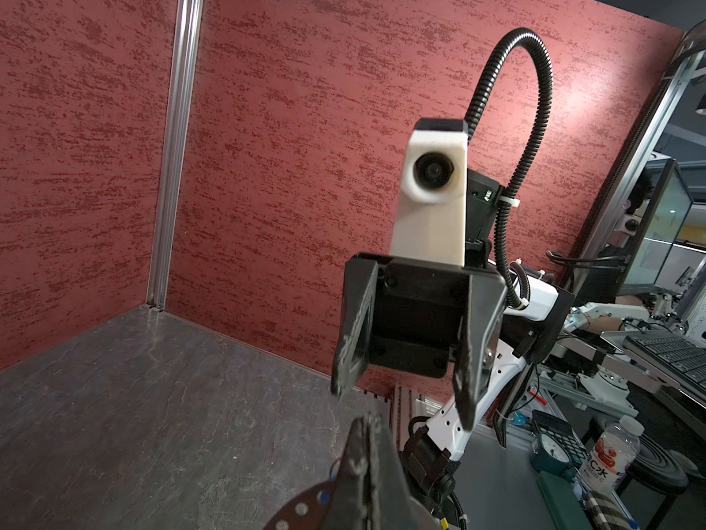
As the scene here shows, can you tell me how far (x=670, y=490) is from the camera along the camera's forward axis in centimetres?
105.3

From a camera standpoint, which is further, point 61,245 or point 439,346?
point 61,245

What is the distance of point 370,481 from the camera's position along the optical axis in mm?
70

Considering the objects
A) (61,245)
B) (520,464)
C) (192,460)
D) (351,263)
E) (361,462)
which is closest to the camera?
(361,462)

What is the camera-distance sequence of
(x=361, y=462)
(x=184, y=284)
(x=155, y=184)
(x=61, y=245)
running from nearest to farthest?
1. (x=361, y=462)
2. (x=61, y=245)
3. (x=155, y=184)
4. (x=184, y=284)

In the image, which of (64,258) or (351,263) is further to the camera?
(64,258)

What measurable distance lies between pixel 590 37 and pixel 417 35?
0.35 meters

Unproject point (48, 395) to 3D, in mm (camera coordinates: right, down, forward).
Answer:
(-522, 211, 543)

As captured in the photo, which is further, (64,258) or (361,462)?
(64,258)

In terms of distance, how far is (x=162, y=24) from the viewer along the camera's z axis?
65.8cm

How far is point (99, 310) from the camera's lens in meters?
0.74

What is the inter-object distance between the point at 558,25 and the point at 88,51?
0.89m

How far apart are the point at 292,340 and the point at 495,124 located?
73.5 centimetres

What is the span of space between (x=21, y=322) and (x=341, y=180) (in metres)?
0.67

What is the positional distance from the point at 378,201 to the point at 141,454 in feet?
2.08

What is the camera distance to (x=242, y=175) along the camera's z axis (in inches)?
30.70

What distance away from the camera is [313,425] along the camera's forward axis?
645mm

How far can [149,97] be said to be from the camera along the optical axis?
683mm

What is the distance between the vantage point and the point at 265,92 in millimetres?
720

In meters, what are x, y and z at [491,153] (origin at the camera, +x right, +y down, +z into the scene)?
(0.319, -0.238, 0.663)

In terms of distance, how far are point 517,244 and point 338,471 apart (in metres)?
0.75

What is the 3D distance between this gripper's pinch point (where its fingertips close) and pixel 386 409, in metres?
0.73

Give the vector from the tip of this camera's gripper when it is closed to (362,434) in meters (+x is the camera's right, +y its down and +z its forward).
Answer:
(-0.001, -0.006, -0.010)

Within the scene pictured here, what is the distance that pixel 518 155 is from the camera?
653 mm

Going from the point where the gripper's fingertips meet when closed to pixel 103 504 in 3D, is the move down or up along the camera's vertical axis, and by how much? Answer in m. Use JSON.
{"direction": "down", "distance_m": 0.257}

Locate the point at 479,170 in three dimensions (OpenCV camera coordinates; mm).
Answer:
(296, -205, 676)

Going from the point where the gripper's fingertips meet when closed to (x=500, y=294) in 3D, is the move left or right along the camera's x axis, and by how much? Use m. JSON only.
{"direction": "right", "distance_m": 0.077}
